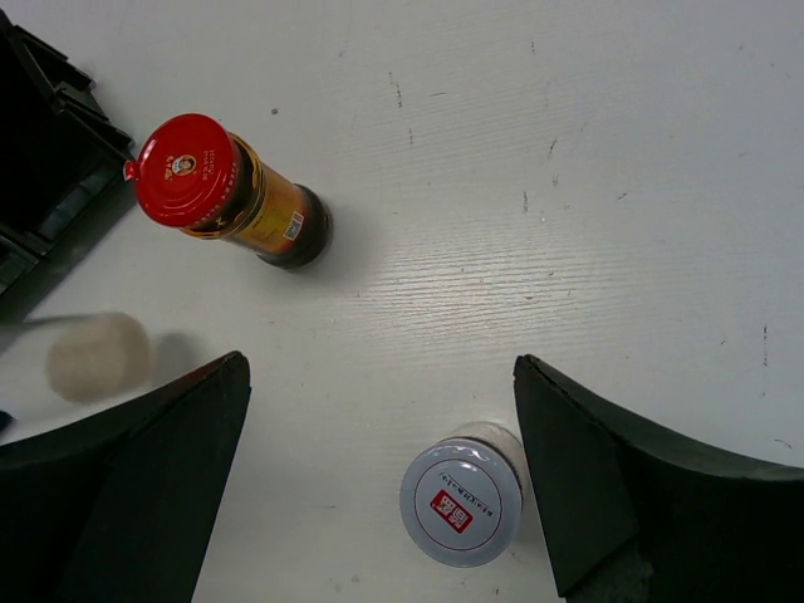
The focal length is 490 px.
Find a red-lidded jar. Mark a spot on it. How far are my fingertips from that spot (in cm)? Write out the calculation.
Where the fingertips would meet: at (381, 364), depth: about 14.9 cm
Red-lidded jar: at (202, 182), depth: about 26.5 cm
Ahead = object depth - fingertip depth = 26.5 - 14.9 = 11.6 cm
Right of the fingertips: about -10.2 cm
Down from the fingertips: about -8.5 cm
Total distance = sqrt(ahead^2 + right^2 + down^2) = sqrt(11.6^2 + (-10.2)^2 + (-8.5)^2) = 17.6 cm
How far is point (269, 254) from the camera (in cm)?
35.2
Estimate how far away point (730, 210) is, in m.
0.310
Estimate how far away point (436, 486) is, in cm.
24.9
